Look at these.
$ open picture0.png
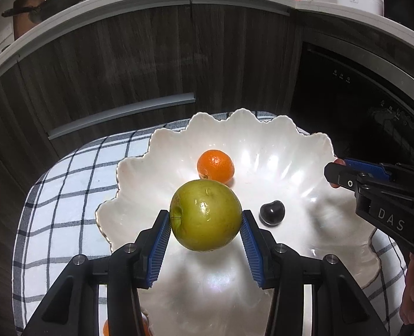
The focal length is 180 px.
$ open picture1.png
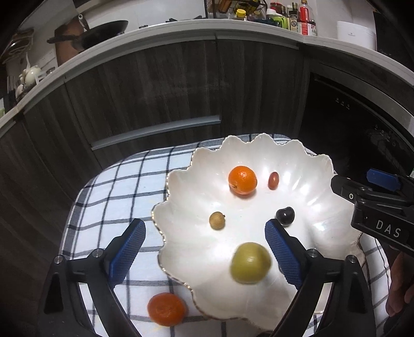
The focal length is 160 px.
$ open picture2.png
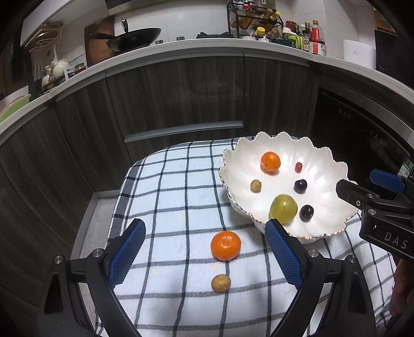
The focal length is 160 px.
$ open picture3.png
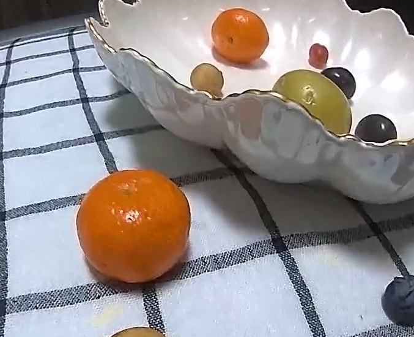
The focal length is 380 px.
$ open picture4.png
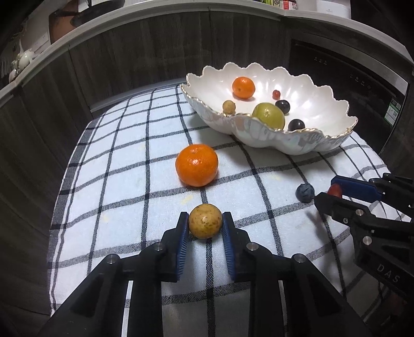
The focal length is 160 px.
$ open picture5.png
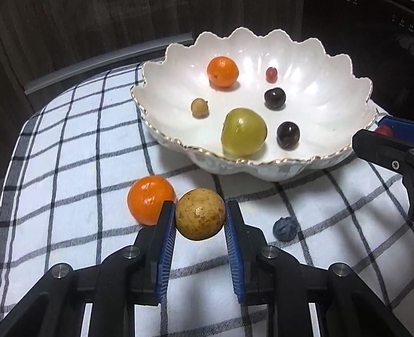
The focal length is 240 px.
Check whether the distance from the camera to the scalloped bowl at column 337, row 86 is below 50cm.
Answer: yes
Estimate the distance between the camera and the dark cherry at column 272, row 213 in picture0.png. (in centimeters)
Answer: Somewhere near 18.0cm.
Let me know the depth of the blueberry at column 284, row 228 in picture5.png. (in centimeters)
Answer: 18.9cm, roughly.
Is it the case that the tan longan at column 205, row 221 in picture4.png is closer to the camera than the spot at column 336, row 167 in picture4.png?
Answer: yes
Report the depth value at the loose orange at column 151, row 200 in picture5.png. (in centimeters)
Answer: Estimated at 19.6cm.
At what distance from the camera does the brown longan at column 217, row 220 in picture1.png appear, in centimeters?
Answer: 21.0cm from the camera.
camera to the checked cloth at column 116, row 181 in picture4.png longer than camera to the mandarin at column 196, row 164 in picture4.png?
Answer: yes
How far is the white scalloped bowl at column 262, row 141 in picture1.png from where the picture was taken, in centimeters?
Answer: Approximately 26.9cm.
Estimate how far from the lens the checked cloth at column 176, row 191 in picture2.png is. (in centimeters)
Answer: It's 32.8cm away.
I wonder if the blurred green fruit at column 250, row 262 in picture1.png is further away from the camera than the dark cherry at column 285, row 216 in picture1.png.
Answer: no
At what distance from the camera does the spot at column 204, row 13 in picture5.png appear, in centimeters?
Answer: 61.8cm or so.
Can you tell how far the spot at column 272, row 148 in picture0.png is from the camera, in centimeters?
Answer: 24.7cm or so.
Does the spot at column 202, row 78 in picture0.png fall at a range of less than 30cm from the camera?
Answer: no
